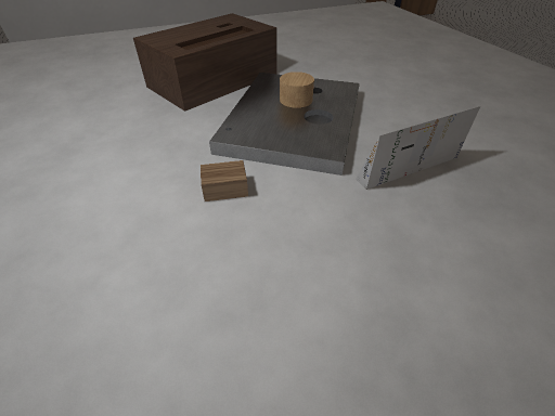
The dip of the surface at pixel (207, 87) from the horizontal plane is 90 deg.
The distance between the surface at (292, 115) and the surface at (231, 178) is 0.158 metres.
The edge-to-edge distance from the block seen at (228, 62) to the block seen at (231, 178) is 0.174 metres.
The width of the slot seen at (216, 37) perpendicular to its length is 0.033 metres.
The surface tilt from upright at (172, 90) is 0 deg.
